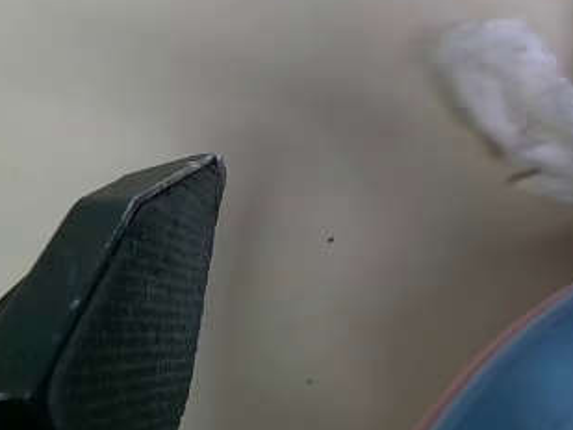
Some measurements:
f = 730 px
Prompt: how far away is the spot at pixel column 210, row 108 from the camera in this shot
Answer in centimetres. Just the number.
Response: 15.1

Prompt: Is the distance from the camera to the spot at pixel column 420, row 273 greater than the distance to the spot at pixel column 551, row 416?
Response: Yes

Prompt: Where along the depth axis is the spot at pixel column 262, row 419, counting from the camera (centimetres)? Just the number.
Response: 12.1

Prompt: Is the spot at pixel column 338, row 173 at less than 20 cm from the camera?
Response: Yes

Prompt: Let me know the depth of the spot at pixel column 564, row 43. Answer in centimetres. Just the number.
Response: 16.3

